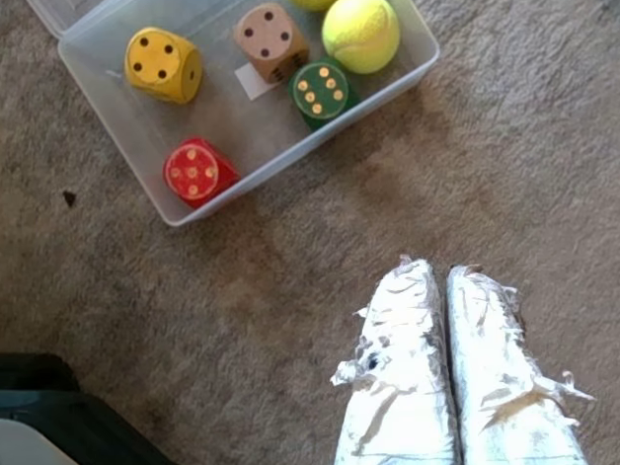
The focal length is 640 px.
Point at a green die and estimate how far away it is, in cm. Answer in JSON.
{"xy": [324, 95], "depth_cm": 54.0}
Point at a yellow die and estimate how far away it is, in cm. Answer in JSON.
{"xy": [161, 58], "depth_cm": 53.7}
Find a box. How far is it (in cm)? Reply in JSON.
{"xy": [95, 1], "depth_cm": 58.8}
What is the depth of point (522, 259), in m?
0.607
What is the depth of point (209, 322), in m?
0.613
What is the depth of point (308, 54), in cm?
57.6
